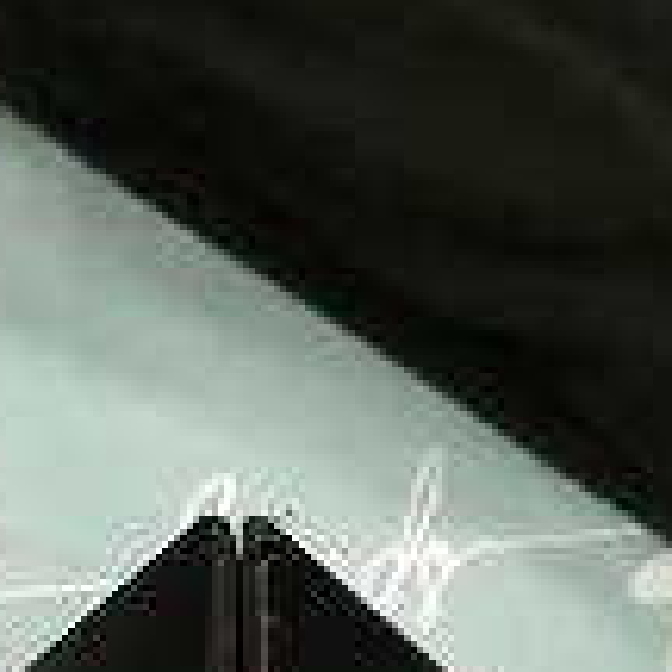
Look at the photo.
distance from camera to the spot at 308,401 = 36.8 cm
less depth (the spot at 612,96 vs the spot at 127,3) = the spot at 127,3
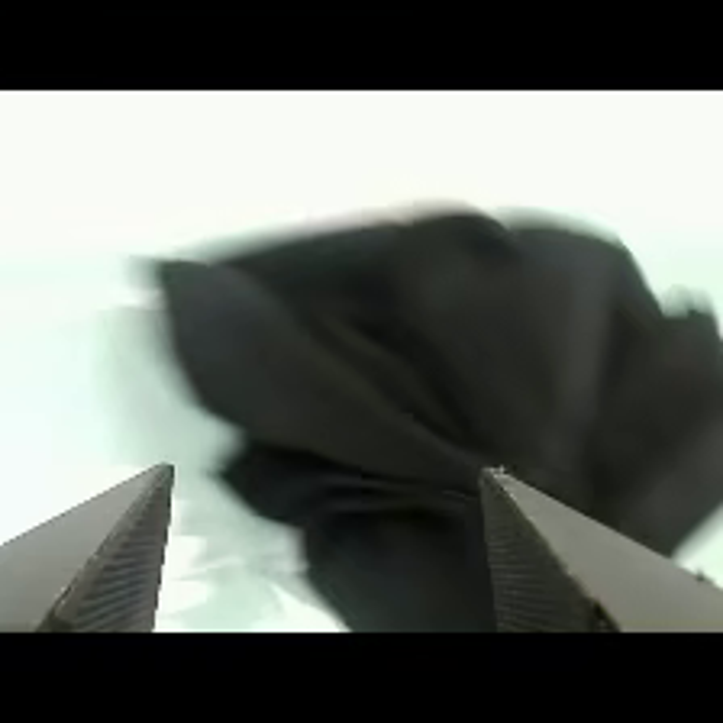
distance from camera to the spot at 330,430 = 34.5 cm
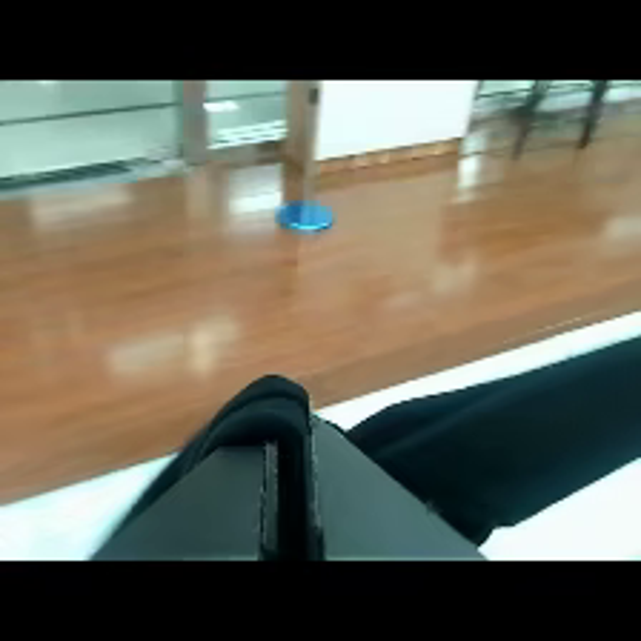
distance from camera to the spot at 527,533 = 86.8 cm
